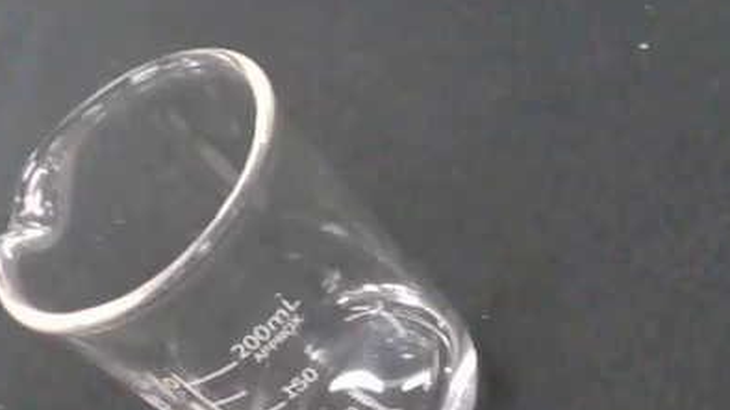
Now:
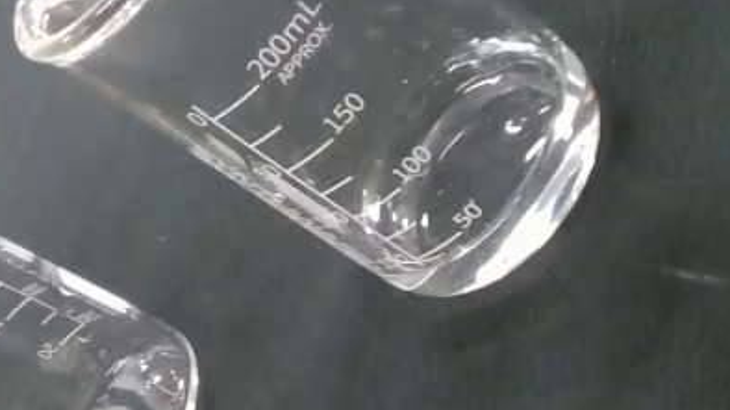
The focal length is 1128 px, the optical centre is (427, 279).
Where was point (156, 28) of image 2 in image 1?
[162, 317]
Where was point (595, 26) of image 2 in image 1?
[466, 282]
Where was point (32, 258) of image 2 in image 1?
out of view
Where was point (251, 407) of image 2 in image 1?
out of view
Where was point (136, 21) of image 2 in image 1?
[147, 311]
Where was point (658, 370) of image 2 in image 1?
out of view
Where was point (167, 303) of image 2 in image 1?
out of view
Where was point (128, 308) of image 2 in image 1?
out of view
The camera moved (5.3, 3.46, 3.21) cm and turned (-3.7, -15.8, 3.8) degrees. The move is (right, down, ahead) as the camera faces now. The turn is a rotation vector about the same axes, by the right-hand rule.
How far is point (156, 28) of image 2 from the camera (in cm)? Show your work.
In image 1: (162, 317)
Lens distortion: small
Without the rotation = (162, 317) rotated by (3.7, 15.8, -3.8) degrees = (478, 251)
Parallax in x = 478 − 156 = 322 px
Pixels from centre = 478 − 427 = 51 px
Depth = (focal length × move right − pixels from centre × move ahead) ÷ parallax = (1128 × 5.3 − 51 × 3.21) ÷ 322 = (5978.4 − 163.71) ÷ 322 = 5814.69 ÷ 322 = 18.1 cm
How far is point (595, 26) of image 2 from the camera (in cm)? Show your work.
In image 1: (466, 282)
Lens distortion: small
Without the rotation = (466, 282) rotated by (3.7, 15.8, -3.8) degrees = (787, 194)
Parallax in x = 787 − 595 = 192 px
Pixels from centre = 787 − 427 = 360 px
Depth = (focal length × move right − pixels from centre × move ahead) ÷ parallax = (1128 × 5.3 − 360 × 3.21) ÷ 192 = (5978.4 − 1155.6) ÷ 192 = 4822.8 ÷ 192 = 25.1 cm
